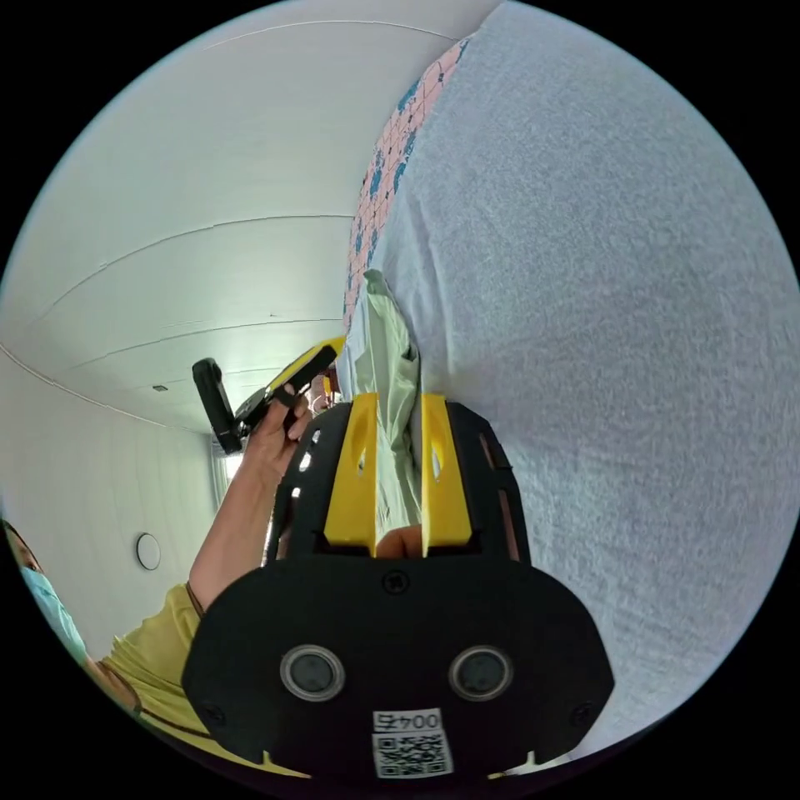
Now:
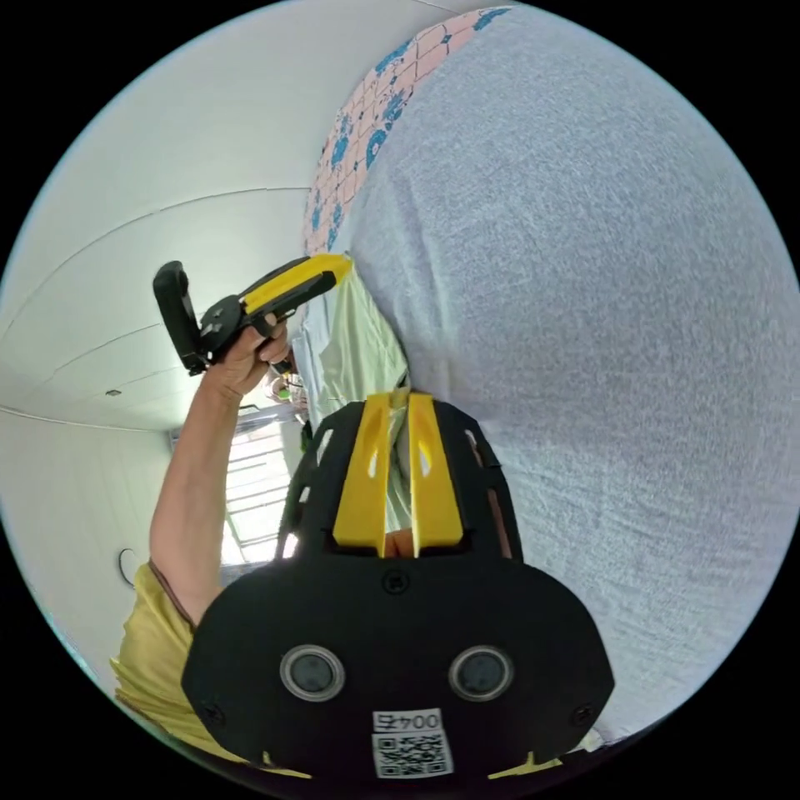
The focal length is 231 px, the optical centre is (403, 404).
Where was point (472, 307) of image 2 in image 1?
[459, 290]
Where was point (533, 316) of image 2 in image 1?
[497, 282]
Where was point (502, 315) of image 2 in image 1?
[478, 289]
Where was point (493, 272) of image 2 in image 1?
[470, 257]
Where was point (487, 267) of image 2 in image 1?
[466, 255]
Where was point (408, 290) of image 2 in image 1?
[419, 289]
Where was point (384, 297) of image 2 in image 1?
[403, 300]
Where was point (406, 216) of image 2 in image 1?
[418, 230]
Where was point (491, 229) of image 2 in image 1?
[467, 226]
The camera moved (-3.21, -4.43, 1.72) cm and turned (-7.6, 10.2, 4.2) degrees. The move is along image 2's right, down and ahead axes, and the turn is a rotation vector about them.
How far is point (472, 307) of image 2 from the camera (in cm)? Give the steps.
Same point in image 1: (459, 290)
Lens distortion: too large to triangulate
Depth ≈ 11.9 cm
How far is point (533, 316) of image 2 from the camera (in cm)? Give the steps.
Same point in image 1: (497, 282)
Lens distortion: too large to triangulate
Depth ≈ 9.0 cm
